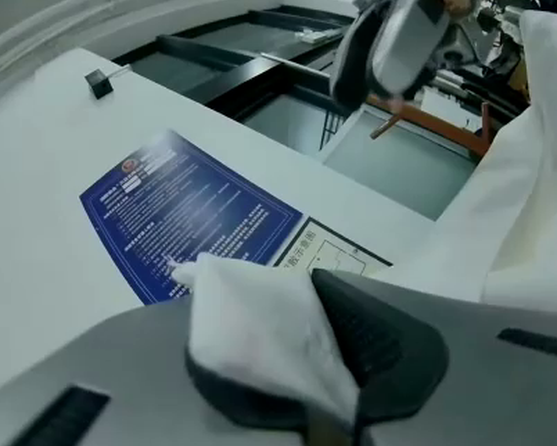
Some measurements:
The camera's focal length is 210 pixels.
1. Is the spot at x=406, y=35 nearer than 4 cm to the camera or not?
no
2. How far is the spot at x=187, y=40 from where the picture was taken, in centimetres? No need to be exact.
Depth: 158 cm.
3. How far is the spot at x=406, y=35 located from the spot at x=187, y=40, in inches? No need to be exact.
They're about 99 in apart.
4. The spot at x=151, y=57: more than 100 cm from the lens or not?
yes
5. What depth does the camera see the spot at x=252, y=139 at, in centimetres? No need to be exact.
About 51 cm.
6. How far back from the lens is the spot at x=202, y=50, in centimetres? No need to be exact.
Roughly 155 cm from the viewpoint.
